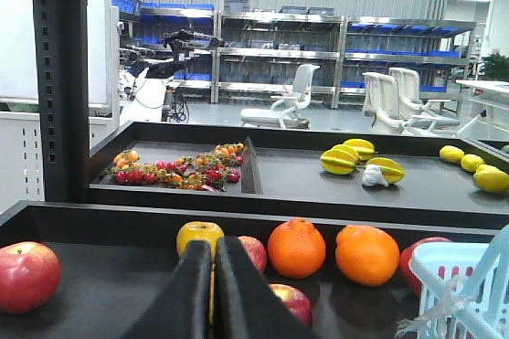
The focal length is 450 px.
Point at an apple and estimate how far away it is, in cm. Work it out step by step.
Pixel: (24, 270)
Edge pixels: (12, 244), (33, 308)
Apparent size = √((33 - 12)² + (308 - 244)²) = 67 px
True size ≈ 9.0 cm
Distance from the camera = focal length · true size / apparent size = 450 · 9.0 / 67 = 60.4 cm
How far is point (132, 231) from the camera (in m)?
0.820
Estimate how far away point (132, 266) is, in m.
0.739
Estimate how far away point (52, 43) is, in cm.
78.8
